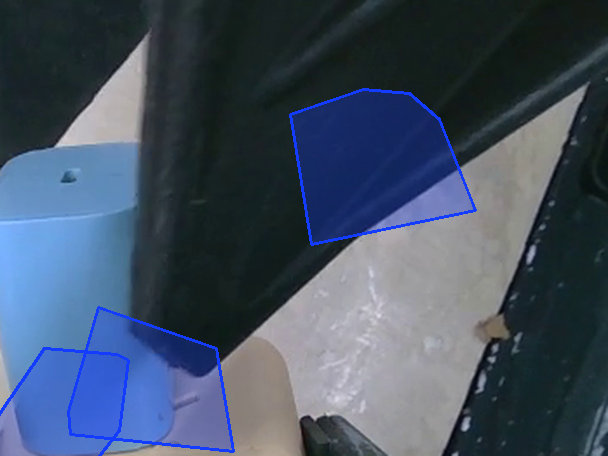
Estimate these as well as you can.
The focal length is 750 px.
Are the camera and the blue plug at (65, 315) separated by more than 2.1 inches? yes
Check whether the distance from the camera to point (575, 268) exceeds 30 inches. no
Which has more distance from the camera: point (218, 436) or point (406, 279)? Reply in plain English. Of point (406, 279) and point (218, 436), the more distant from the viewpoint is point (406, 279).
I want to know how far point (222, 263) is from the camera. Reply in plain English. Point (222, 263) sits 3.5 inches from the camera.
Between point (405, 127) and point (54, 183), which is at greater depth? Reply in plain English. Comparing how far point (405, 127) and point (54, 183) are from the camera, the farther is point (54, 183).
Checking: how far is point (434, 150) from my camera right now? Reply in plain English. The camera is separated from point (434, 150) by 3.7 inches.
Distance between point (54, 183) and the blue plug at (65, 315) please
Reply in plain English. The direct distance between point (54, 183) and the blue plug at (65, 315) works out to 0.8 inches.
